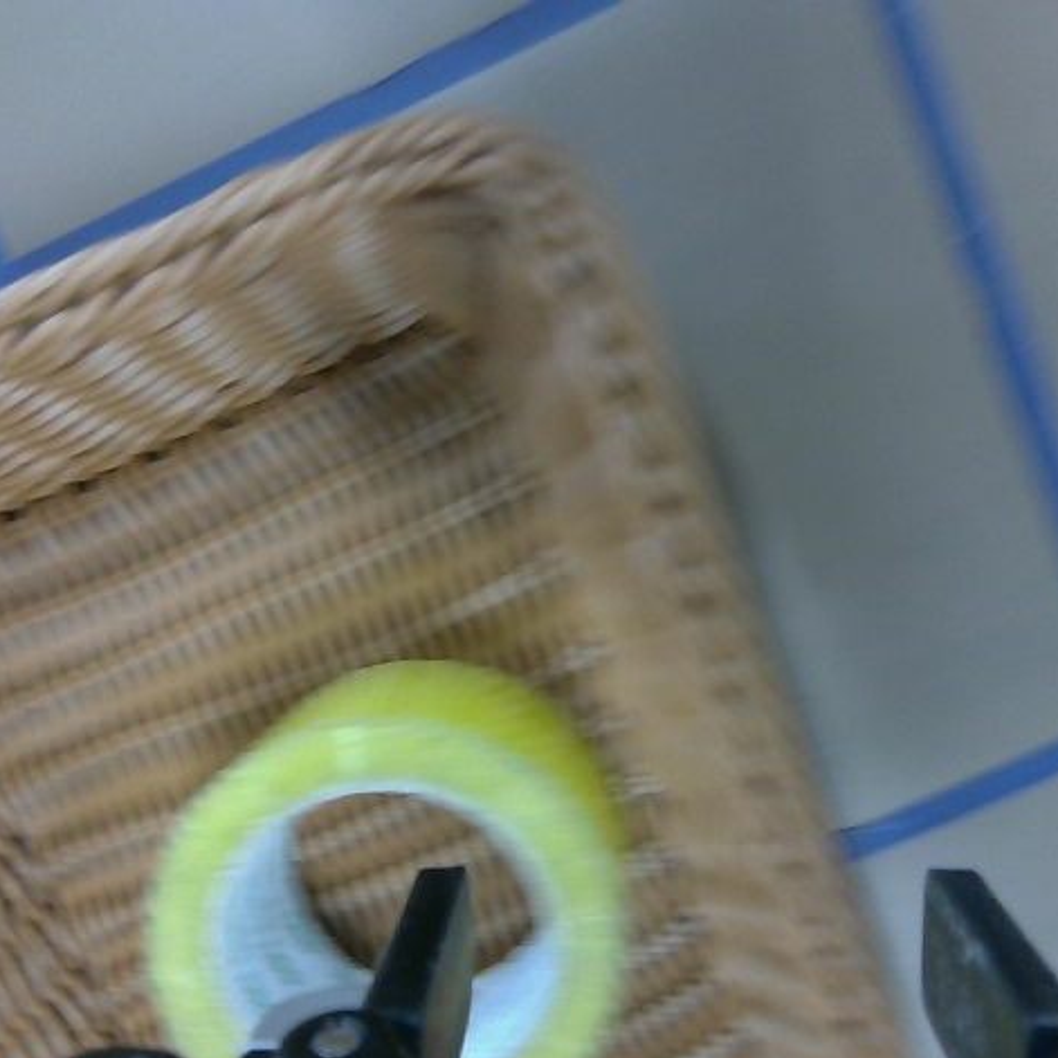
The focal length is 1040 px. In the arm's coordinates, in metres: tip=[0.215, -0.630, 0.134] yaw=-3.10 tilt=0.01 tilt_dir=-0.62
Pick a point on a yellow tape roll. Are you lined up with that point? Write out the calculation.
Yellow tape roll: pixel (459, 735)
Spot straight below the gripper: (670, 741)
Gap right in the image ≈ -0.049 m
Gap up in the image ≈ 0.007 m
Image right, in the arm's axes = (cos(yaw), sin(yaw)) = (cos(-3.10), sin(-3.10)) = (-0.999, -0.042)
Image up, in the arm's axes = (-sin(yaw), cos(yaw)) = (0.042, -0.999)
Move = gap right × image right + gap up × image up = -0.049 × (-0.999, -0.042) + 0.007 × (0.042, -0.999) = (0.049, -0.005) m
New position = tip + move = (0.215, -0.630) + (0.049, -0.005) = (0.264, -0.635) m
Length of the move = √(0.049² + (-0.005)²) = 0.049 m
Lined up (within 0.02 m)? 0.049 ≥ 0.02, so no
